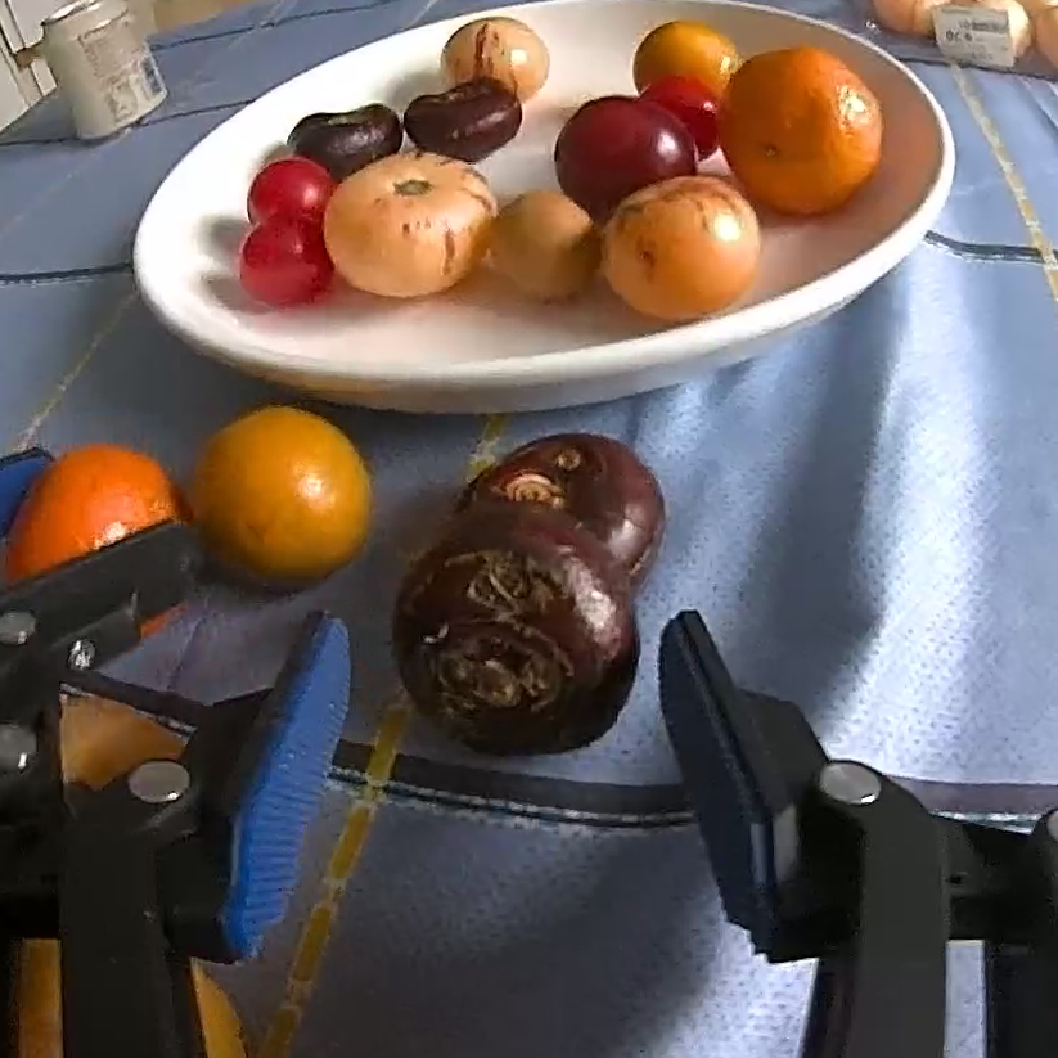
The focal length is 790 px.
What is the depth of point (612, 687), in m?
0.115
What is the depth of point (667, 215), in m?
0.168
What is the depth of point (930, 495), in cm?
14.8
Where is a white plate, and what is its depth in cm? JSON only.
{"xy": [544, 370], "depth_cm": 14.5}
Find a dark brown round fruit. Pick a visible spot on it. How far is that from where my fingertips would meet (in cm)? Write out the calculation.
Where the fingertips would meet: at (506, 654), depth ≈ 12.9 cm
Dark brown round fruit: at (514, 636), depth ≈ 11.4 cm
Ahead = object depth - fingertip depth = 11.4 - 12.9 = -1.5 cm
Right of the fingertips ≈ 0.1 cm
Down from the fingertips ≈ -0.7 cm
Total distance = √(ahead² + right² + down²) = √((-1.5)² + 0.1² + (-0.7)²) = 1.7 cm
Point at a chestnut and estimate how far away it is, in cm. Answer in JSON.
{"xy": [480, 115], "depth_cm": 26.2}
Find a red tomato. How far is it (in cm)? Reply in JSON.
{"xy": [287, 265], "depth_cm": 21.0}
